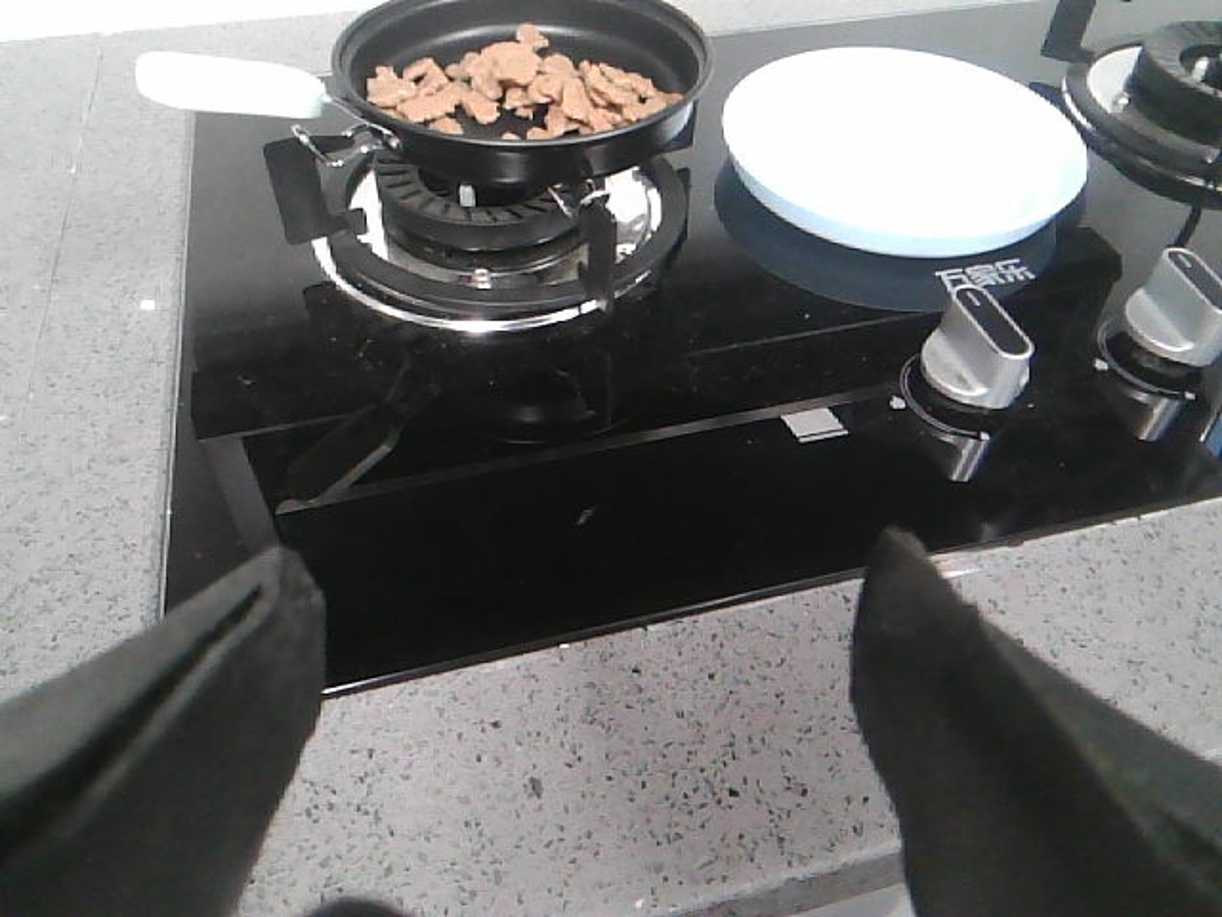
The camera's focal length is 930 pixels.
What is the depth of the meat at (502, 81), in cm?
42.1
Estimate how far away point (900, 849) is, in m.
0.262
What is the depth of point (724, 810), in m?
0.276
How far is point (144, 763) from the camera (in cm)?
7.1
